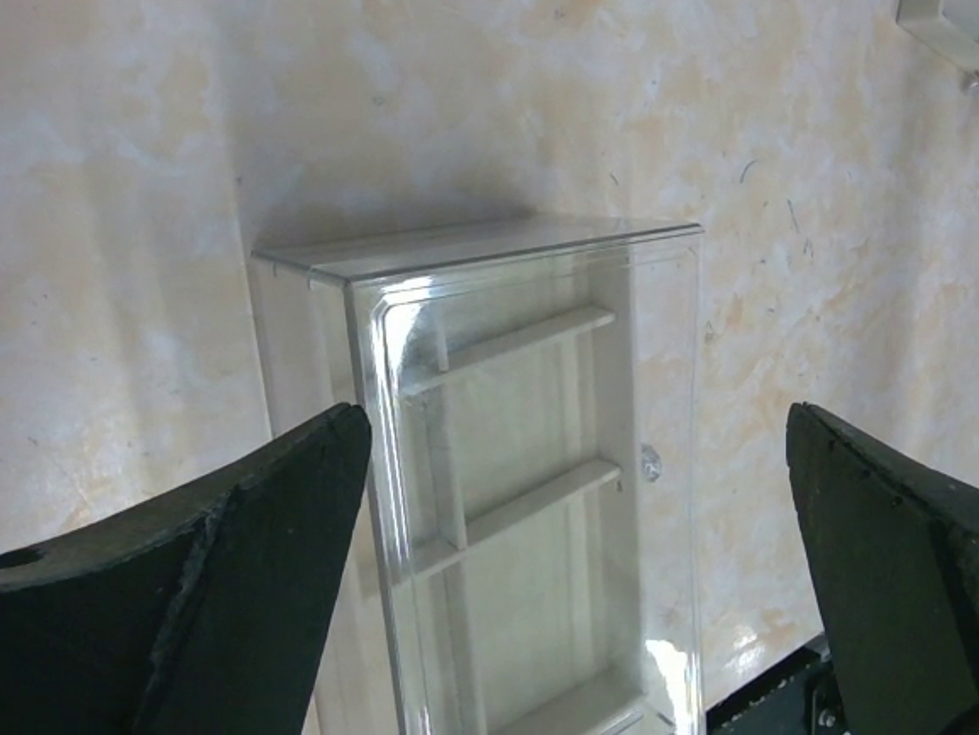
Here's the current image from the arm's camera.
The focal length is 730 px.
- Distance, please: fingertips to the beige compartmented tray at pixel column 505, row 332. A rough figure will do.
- 14 centimeters
